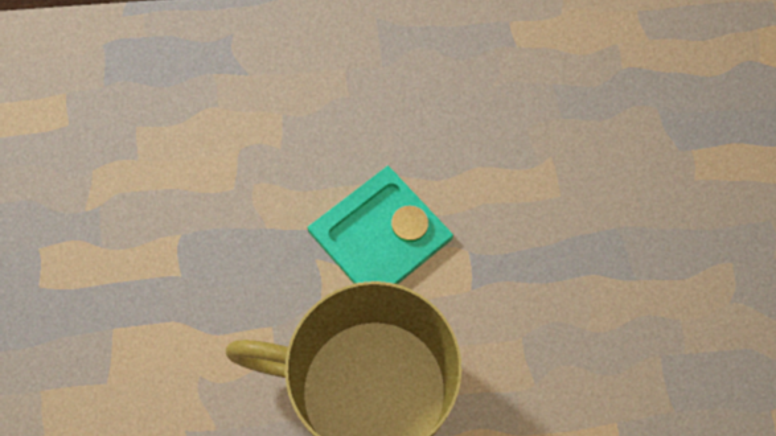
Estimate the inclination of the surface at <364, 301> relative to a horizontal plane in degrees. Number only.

89

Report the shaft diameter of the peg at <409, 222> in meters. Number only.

0.024

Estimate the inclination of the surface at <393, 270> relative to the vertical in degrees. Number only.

90

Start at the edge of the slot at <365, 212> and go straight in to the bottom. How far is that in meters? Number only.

0.007

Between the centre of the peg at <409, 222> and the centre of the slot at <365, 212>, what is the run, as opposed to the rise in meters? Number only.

0.032

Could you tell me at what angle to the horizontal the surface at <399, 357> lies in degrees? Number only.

0

